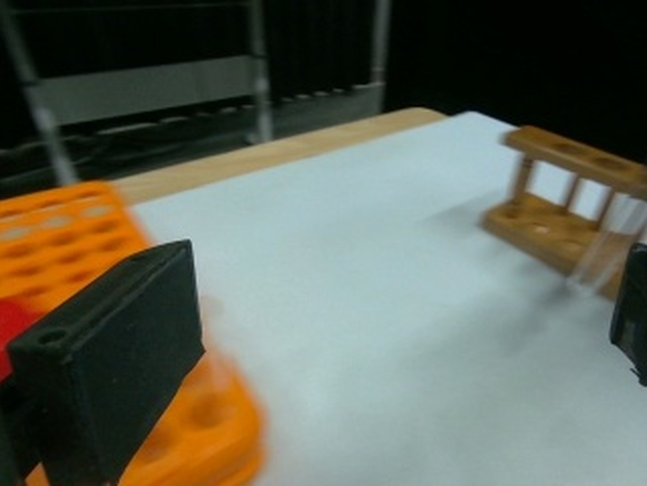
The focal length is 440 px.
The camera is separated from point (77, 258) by 26.1 cm.
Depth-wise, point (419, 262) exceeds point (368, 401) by 9.7 cm.
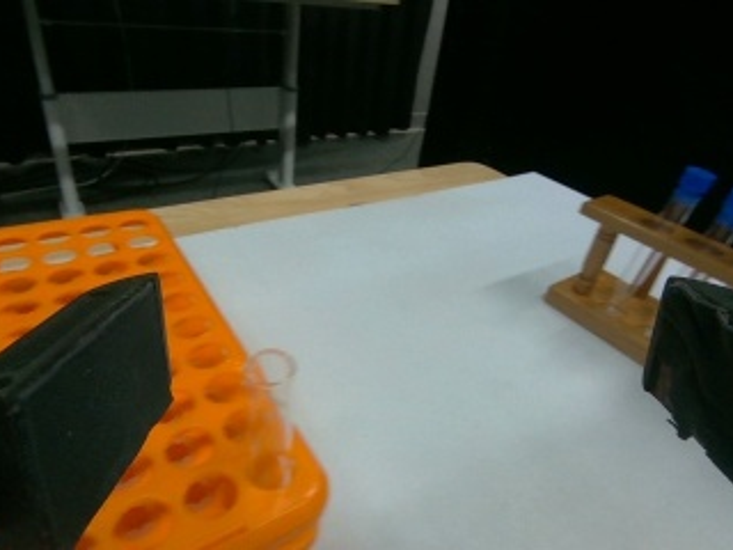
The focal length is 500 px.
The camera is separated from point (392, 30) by 230.9 cm.
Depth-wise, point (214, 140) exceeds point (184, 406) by 196.7 cm.
